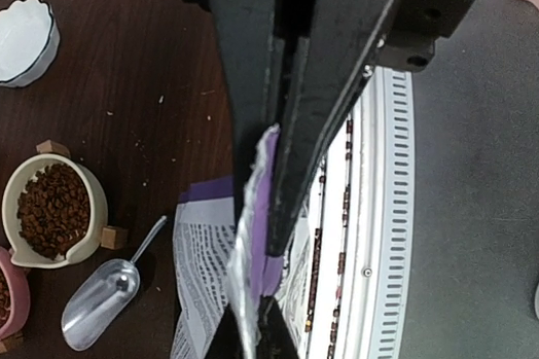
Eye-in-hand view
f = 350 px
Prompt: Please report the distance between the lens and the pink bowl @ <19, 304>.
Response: The camera is 30.4 cm from the pink bowl @ <19, 304>.

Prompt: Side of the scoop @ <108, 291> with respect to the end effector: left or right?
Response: Left for the scoop @ <108, 291>.

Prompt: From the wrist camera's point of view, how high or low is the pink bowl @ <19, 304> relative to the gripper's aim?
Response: Approximately 21.9 cm down.

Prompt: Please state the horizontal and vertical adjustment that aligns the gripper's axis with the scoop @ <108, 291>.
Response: Aligning the claw with the scoop @ <108, 291> in the tool frame takes 15.4 cm left and 20.3 cm down.

